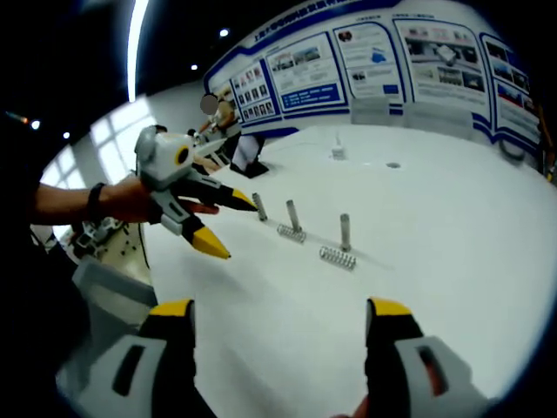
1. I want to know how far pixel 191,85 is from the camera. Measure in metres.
3.276
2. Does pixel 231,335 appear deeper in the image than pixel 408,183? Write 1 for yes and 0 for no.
0
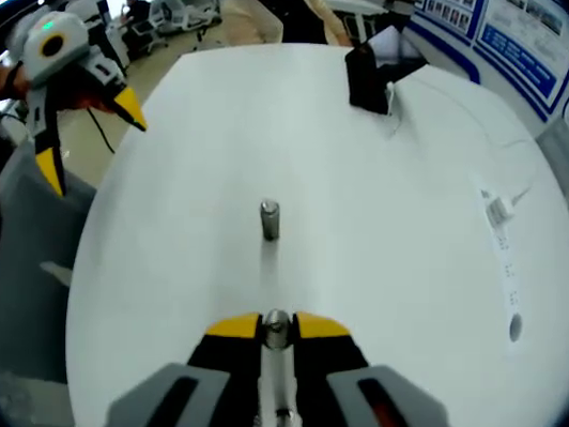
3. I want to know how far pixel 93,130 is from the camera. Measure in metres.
1.555
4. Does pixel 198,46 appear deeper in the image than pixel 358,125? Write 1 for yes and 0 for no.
1
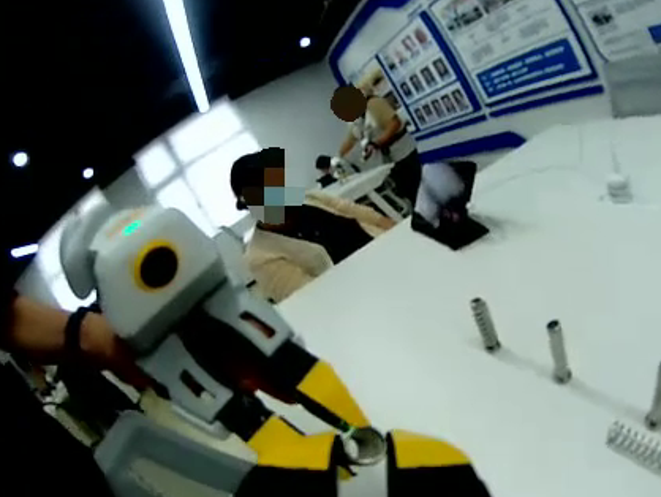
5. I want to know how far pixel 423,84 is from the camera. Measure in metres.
2.991
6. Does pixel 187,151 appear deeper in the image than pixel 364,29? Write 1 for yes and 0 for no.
1
